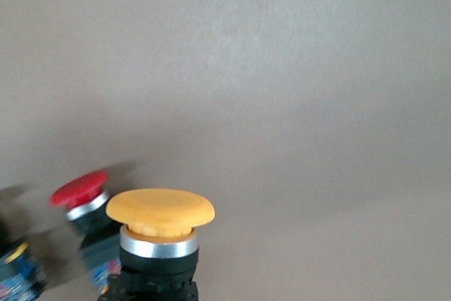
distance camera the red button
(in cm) 23 centimetres from the camera.
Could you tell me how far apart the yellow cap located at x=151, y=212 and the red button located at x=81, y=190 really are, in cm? Straight line: 10 centimetres.
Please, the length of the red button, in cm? It's about 4 centimetres long.
